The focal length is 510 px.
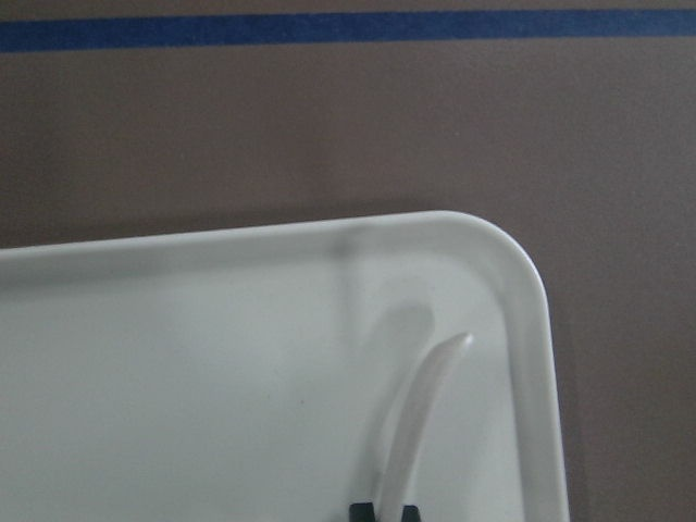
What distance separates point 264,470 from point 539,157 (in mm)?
136

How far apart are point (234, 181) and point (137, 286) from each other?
44mm

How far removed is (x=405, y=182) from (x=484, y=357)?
6.3cm

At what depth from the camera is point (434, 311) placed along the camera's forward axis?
0.537 ft

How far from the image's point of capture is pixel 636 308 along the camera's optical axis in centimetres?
17.3

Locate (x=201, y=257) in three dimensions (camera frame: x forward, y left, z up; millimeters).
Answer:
(157, 46, 2)

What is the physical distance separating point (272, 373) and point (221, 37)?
10.9cm

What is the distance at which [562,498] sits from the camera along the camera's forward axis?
0.549 feet

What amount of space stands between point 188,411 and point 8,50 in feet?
0.412

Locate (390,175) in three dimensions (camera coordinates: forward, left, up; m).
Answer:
(0.166, -0.014, 0.029)

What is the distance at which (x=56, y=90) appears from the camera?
6.19 inches

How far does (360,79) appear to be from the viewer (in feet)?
0.547

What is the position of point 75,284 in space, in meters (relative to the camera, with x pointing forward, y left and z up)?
(0.154, 0.083, -0.006)

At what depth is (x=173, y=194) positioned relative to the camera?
159mm

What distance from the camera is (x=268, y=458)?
0.157 meters

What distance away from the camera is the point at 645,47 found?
177 mm

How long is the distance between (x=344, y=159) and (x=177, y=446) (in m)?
0.104

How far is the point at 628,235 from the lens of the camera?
0.571 ft
